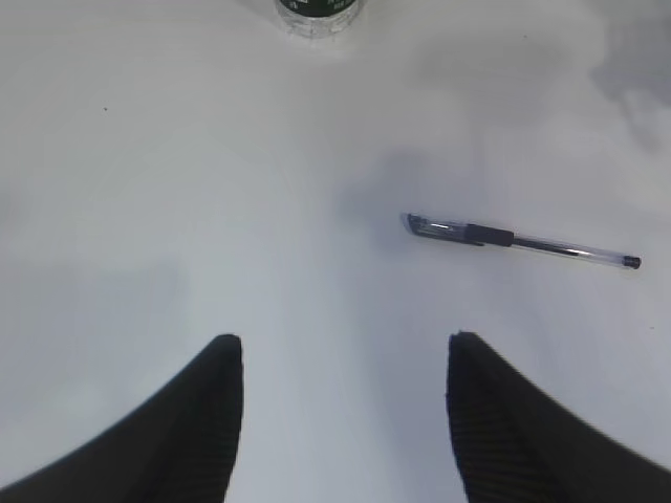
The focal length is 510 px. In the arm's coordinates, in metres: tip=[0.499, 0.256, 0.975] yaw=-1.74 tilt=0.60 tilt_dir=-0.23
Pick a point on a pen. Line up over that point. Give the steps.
Pen: pixel (474, 235)
Where the gripper would land: (325, 361)
Offset right in the image ≈ 0.094 m
Offset up in the image ≈ 0.079 m
Image right, in the arm's axes = (cos(yaw), sin(yaw)) = (cos(-1.74), sin(-1.74)) = (-0.168, -0.986)
Image up, in the arm's axes = (-sin(yaw), cos(yaw)) = (0.986, -0.168)
Move = offset right × image right + offset up × image up = 0.094 × (-0.168, -0.986) + 0.079 × (0.986, -0.168) = (0.062, -0.106) m
Target = tip + move = (0.499, 0.256) + (0.062, -0.106) = (0.561, 0.150) m
Length of the move = √(0.062² + (-0.106)²) = 0.123 m
Already lined up (within 0.02 m)? 0.123 ≥ 0.02, so no
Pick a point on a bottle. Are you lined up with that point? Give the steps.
Bottle: pixel (310, 18)
Where the gripper would land: (325, 361)
Offset right in the image ≈ -0.013 m
Offset up in the image ≈ 0.219 m
Image right, in the arm's axes = (cos(yaw), sin(yaw)) = (cos(-1.74), sin(-1.74)) = (-0.168, -0.986)
Image up, in the arm's axes = (-sin(yaw), cos(yaw)) = (0.986, -0.168)
Move = offset right × image right + offset up × image up = -0.013 × (-0.168, -0.986) + 0.219 × (0.986, -0.168) = (0.218, -0.024) m
Target = tip + move = (0.499, 0.256) + (0.218, -0.024) = (0.717, 0.232) m
Length of the move = √(0.218² + (-0.024)²) = 0.219 m
Lined up (within 0.02 m)? 0.219 ≥ 0.02, so no
